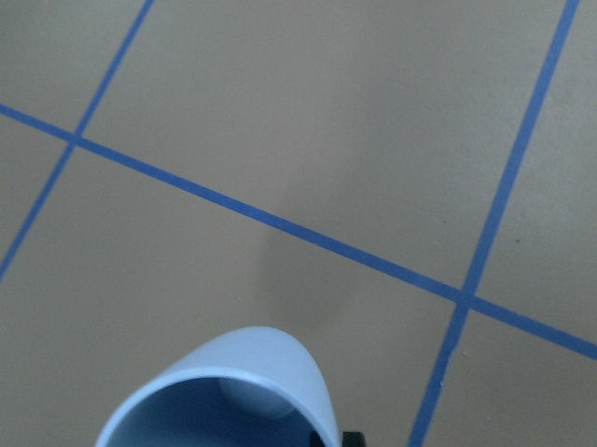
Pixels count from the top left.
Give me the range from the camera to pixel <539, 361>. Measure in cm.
29.3
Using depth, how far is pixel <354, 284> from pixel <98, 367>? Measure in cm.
21.3
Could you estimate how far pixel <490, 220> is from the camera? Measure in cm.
32.1
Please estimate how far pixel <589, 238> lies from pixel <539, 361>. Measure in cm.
9.5
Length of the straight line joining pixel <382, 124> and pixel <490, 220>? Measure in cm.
11.3
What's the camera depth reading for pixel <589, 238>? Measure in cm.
30.7
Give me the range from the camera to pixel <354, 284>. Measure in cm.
32.5
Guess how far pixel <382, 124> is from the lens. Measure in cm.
35.2
